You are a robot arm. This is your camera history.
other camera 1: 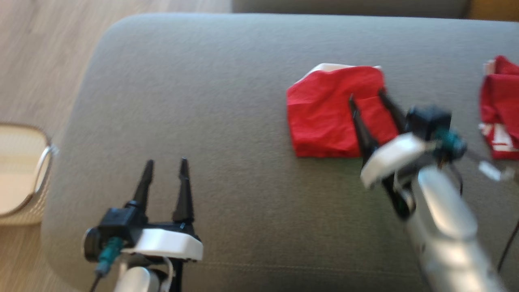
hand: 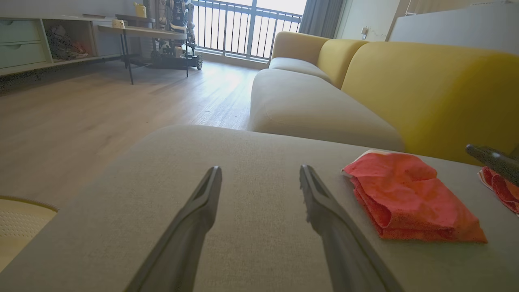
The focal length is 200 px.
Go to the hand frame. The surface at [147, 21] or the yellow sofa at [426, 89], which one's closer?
yellow sofa at [426, 89]

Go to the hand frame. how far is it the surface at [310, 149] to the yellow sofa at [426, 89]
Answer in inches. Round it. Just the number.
25

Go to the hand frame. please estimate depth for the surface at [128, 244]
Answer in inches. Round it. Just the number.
8

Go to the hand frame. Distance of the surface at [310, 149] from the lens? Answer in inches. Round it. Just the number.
17

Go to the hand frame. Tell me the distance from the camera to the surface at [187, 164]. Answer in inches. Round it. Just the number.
13

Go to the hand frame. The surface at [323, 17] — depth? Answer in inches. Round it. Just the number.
128

